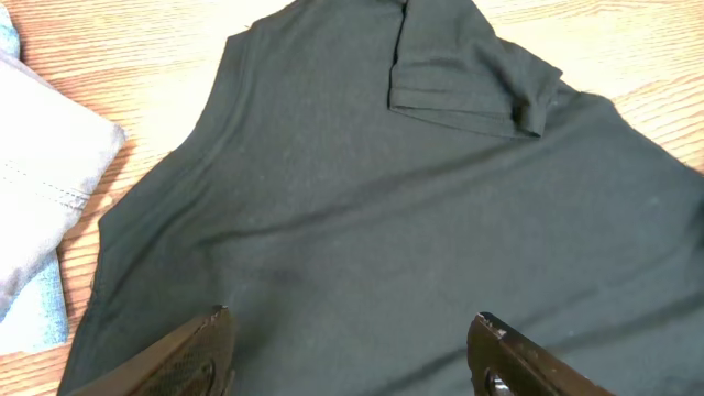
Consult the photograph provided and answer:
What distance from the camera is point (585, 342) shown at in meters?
0.354

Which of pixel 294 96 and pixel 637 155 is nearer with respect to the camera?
pixel 294 96

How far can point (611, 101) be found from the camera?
370mm

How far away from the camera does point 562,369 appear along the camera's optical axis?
0.207ft

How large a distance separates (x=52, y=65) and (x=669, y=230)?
0.588 m

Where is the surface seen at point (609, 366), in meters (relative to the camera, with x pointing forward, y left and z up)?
(0.360, -0.262, -0.171)

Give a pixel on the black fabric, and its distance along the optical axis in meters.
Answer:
[385,198], 0.310 meters

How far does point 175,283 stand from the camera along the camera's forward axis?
0.269 meters

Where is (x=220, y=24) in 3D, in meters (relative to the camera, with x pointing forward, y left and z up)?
(0.282, 0.106, 0.139)

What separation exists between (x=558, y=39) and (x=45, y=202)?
442mm

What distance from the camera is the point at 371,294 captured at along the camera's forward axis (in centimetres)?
30.4

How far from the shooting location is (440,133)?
1.061 ft

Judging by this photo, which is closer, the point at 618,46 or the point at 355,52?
the point at 355,52

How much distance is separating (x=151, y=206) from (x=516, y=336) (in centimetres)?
26.8

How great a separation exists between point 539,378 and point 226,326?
7.2cm

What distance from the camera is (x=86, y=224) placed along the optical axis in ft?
0.842

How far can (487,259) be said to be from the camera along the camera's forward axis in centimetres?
33.1

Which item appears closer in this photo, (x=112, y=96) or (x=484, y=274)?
(x=112, y=96)
